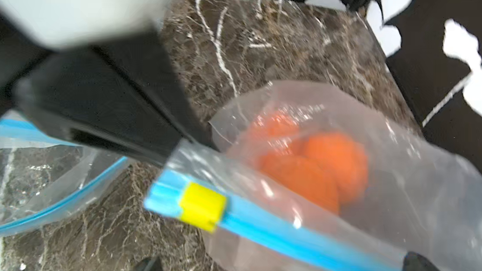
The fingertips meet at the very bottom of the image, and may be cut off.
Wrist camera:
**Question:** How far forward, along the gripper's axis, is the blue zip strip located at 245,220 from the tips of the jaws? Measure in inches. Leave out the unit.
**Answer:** 0.4

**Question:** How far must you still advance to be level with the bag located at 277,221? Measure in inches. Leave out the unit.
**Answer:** 0.6

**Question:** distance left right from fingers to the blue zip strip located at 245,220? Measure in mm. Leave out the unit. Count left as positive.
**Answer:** +12

